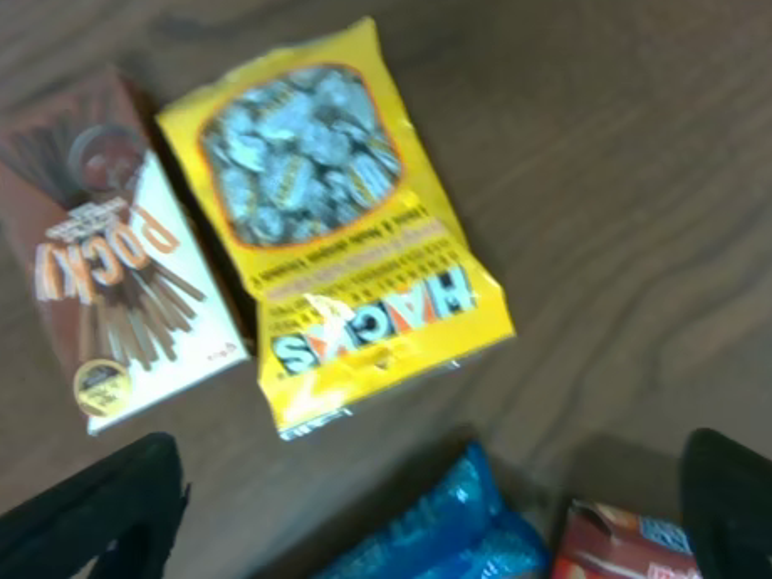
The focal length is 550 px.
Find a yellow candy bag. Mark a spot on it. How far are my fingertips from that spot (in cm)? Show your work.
Where the fingertips would meet: at (421, 474), depth ≈ 9.5 cm
Yellow candy bag: at (314, 182), depth ≈ 23.9 cm
Forward = object depth - fingertip depth = 23.9 - 9.5 = 14.4 cm
Right of the fingertips ≈ -4.7 cm
Down from the fingertips ≈ -7.5 cm
Straight-line distance = sqrt(forward^2 + right^2 + down^2) = sqrt(14.4^2 + (-4.7)^2 + (-7.5)^2) = 16.9 cm
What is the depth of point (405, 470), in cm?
25.4
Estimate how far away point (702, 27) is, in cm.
26.1
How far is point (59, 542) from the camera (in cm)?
6.5
